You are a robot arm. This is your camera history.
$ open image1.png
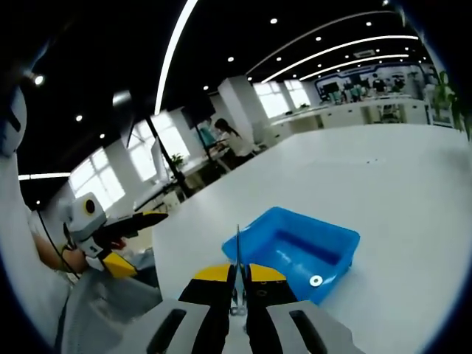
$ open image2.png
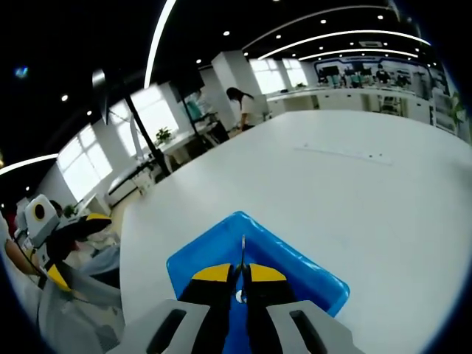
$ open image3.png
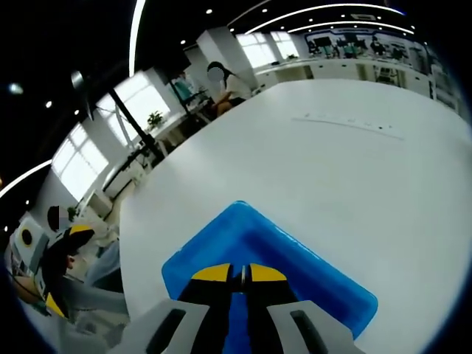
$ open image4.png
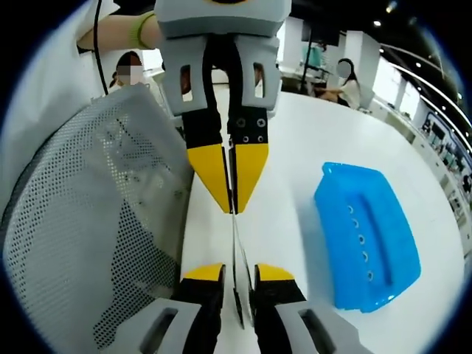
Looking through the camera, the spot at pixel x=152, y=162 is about 170 millimetres away.
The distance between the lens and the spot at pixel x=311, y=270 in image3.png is 114 millimetres.
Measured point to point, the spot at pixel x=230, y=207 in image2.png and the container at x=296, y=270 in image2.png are 196 millimetres apart.
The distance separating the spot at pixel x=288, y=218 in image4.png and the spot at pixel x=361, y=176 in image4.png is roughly 127 millimetres.
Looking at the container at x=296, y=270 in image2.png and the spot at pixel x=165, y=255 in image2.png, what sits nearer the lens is the container at x=296, y=270 in image2.png.
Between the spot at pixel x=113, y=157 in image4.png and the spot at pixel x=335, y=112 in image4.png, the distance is 672 millimetres.
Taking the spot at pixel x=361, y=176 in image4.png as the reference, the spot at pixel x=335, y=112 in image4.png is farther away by 298 millimetres.
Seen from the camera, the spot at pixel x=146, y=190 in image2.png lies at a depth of 552 millimetres.
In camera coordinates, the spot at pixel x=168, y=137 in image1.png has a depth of 3935 millimetres.
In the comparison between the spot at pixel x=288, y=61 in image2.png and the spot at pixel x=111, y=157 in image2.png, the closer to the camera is the spot at pixel x=111, y=157 in image2.png.
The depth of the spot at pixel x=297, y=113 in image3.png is 391 millimetres.
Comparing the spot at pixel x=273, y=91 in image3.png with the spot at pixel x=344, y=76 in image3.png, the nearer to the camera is the spot at pixel x=273, y=91 in image3.png.
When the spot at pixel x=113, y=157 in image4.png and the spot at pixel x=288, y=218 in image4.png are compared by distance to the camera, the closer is the spot at pixel x=113, y=157 in image4.png.
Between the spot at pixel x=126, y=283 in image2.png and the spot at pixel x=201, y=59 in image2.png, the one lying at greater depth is the spot at pixel x=201, y=59 in image2.png.
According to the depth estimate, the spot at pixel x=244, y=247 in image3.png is 178 millimetres from the camera.
